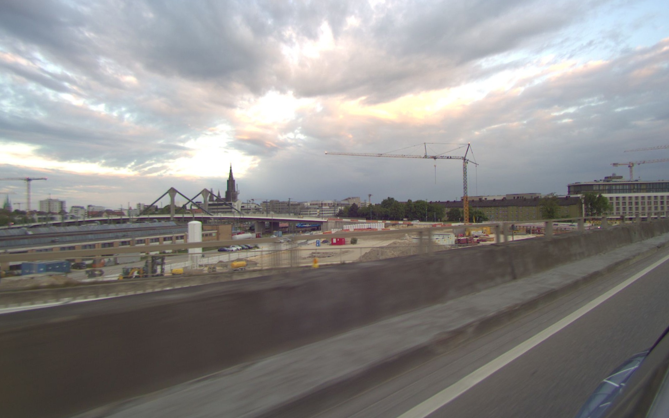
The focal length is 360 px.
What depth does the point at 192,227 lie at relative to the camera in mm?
64962

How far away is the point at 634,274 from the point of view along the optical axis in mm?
7827

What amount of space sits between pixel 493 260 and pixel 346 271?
48.1 feet

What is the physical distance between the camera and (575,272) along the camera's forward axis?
23.2ft

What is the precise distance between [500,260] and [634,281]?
3.24 meters

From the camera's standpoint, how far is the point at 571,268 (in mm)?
7503

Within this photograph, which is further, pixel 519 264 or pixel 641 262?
pixel 641 262

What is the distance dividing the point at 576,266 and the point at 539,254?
1.42m

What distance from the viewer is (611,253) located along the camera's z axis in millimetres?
9607

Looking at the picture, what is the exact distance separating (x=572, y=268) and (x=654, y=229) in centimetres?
1095

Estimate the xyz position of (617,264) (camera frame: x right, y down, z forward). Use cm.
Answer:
(647, 121, 832)

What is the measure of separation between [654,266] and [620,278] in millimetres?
2423

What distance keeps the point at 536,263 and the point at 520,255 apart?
549 millimetres

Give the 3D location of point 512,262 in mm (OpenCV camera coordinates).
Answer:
(3130, 905, 6349)

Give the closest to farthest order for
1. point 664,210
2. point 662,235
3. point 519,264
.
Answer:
point 519,264
point 662,235
point 664,210

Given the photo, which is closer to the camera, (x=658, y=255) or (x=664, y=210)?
(x=658, y=255)

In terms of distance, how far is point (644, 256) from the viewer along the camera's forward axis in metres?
10.2

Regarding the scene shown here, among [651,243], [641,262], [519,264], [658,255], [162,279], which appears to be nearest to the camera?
[519,264]

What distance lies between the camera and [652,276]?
24.9ft

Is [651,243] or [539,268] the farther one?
[651,243]

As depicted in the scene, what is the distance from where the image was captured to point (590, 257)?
29.2 feet

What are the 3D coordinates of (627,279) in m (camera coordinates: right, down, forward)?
(5.81, 1.35, 7.24)

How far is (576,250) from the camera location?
28.3ft
